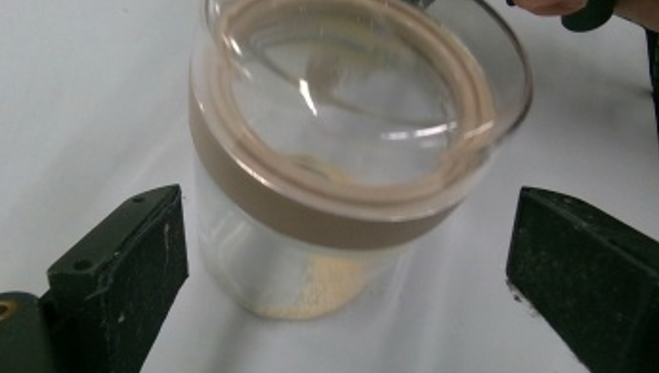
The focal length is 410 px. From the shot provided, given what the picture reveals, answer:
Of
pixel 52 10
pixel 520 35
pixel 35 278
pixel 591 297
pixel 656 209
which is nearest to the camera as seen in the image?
pixel 591 297

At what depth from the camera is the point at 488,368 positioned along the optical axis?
17.4 cm

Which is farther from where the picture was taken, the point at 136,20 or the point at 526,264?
the point at 136,20

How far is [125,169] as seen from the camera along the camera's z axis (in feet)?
0.587

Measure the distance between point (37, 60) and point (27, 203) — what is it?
0.080 metres

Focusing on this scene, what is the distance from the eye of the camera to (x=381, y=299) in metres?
0.178

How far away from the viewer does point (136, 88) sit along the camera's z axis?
202 mm

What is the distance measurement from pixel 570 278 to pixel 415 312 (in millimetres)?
100

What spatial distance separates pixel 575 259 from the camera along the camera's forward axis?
0.085m

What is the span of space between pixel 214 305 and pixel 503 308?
0.420ft

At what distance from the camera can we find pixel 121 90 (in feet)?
0.654

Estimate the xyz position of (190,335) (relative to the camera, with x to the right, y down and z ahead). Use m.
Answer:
(-0.053, 0.057, 0.152)

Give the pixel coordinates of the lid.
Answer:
(373, 64)

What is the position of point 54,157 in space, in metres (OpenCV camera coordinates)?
(-0.121, -0.013, 0.174)

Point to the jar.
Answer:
(350, 155)

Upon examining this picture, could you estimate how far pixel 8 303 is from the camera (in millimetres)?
61

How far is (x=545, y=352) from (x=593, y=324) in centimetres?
12.2

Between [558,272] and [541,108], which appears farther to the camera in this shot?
[541,108]

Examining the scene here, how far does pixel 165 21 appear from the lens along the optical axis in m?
0.229
